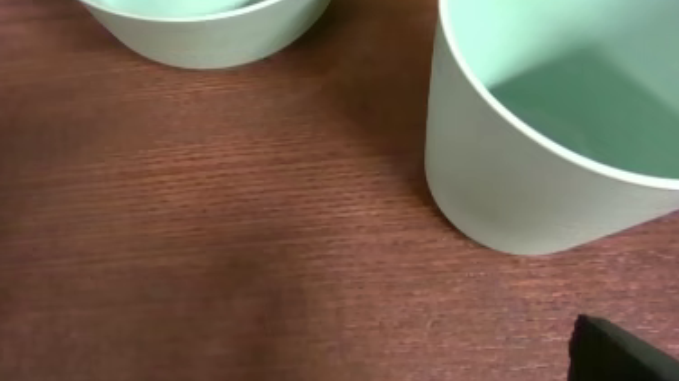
distance from camera to pixel (x=141, y=340)?
1: 54 mm
2: 178 mm
3: 98 mm
2
Checking: how far is pixel (x=452, y=161) from my camera right now?
1: 230 mm
2: 155 mm
3: 104 mm
4: 344 mm
2
Report the point-to-point distance between pixel (x=141, y=340) and pixel (x=116, y=94).
1: 198 mm
2: 19 mm
3: 41 mm
4: 90 mm
4
Now find how far pixel (x=549, y=208) is from pixel (x=436, y=89).
1: 17 mm
2: 77 mm
3: 37 mm
3
Length of the straight line joining pixel (x=186, y=327) and pixel (x=203, y=356)? A rough figure will do.
10 mm
Is pixel (x=186, y=327) less than 100 mm out from the lens?
1: Yes
2: No
2
Depth of pixel (x=116, y=94) from the viewer?
1: 49 mm
2: 429 mm
3: 209 mm
4: 102 mm
3
Depth to pixel (x=549, y=208), please.
1: 258 mm
2: 138 mm
3: 485 mm
4: 909 mm
2
